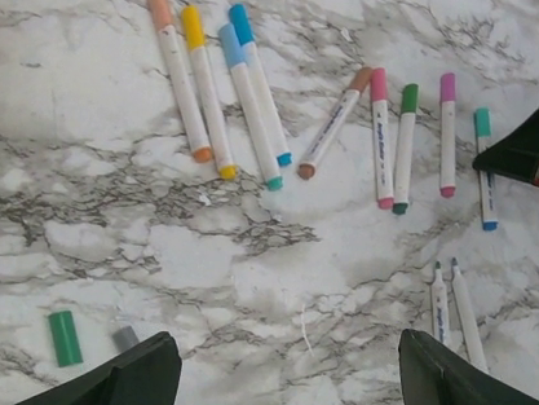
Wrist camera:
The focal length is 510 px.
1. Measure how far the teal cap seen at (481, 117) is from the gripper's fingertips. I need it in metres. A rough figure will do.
My estimate: 0.43 metres.
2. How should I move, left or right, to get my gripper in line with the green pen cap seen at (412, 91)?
My answer: right.
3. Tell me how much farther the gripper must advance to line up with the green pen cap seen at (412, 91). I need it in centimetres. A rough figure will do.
About 33 centimetres.
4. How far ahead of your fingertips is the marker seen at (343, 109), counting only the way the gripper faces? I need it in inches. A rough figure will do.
11 inches or so.
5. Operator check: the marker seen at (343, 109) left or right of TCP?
Right, that's it.
